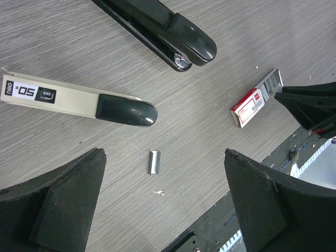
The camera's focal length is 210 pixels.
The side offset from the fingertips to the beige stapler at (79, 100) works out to 3 inches to the left.
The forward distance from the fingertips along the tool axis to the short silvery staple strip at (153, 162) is 3 inches.
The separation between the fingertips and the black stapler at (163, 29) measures 5 inches.
